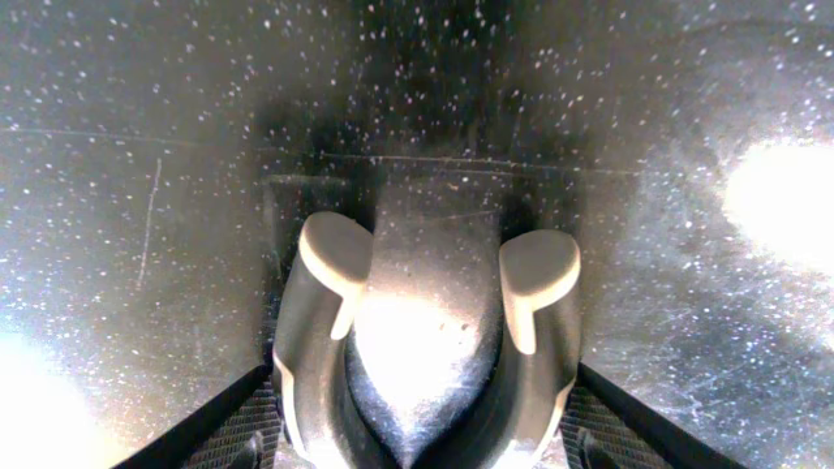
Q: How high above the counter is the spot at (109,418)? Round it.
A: It's 0 cm up.
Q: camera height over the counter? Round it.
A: It's 7 cm up.
